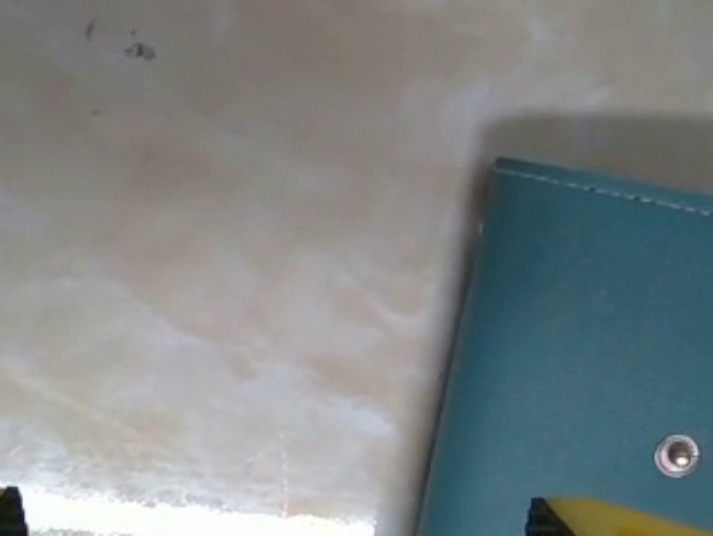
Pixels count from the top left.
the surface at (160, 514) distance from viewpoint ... 7.0 inches
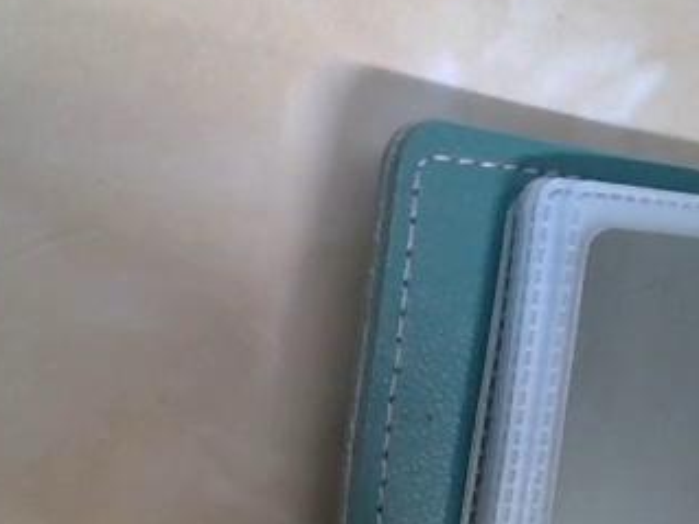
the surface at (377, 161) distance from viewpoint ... 3.7 inches
